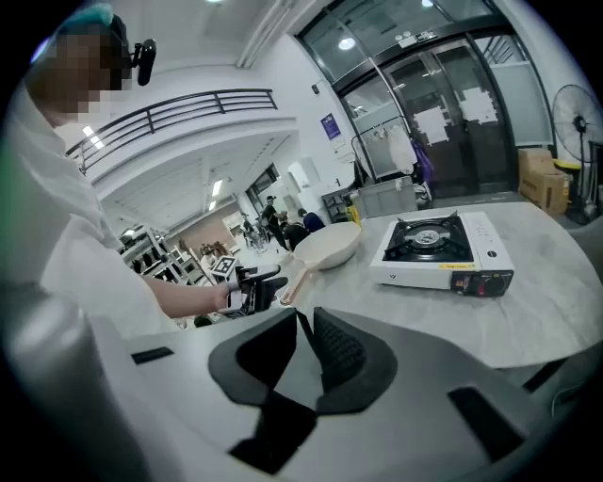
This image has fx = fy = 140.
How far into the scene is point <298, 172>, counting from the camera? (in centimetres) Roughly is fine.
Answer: 308 cm.
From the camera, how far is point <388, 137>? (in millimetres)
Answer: 1859 mm.
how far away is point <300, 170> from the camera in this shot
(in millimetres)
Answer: 3020 mm.
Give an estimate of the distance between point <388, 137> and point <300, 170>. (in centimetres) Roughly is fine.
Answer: 189 cm.
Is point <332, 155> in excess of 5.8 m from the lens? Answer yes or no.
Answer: No.
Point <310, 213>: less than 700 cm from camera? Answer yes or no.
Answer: Yes.
